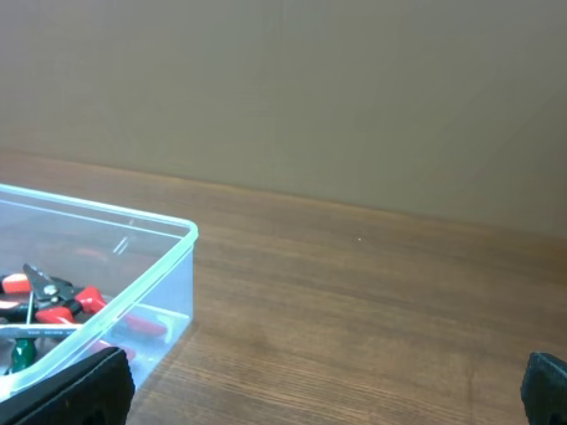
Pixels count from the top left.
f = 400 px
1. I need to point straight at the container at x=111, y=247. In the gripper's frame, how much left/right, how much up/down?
20.1 cm to the left, 10.4 cm down
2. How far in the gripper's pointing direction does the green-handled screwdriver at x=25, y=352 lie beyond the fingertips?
16.2 cm
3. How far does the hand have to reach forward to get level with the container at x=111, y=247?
25.4 cm
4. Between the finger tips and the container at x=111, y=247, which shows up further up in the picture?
the container at x=111, y=247
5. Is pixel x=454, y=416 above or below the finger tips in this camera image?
below
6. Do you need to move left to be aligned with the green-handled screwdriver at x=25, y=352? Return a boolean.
true
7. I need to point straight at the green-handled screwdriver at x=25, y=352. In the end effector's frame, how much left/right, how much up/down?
23.1 cm to the left, 14.6 cm down
